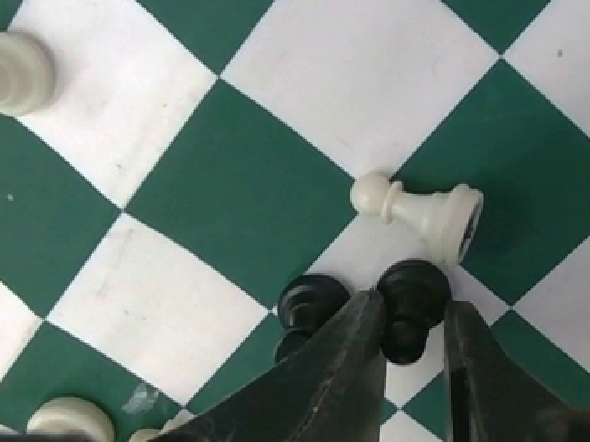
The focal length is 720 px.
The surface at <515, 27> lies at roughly one hundred twenty-three millimetres from the camera.
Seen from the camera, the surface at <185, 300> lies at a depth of one hundred sixty-five millimetres.
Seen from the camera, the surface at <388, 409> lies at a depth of one hundred sixty-four millimetres.
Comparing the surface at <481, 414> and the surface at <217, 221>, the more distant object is the surface at <217, 221>.
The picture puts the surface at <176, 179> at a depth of one hundred fifty-four millimetres.
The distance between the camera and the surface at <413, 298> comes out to one hundred forty-five millimetres.
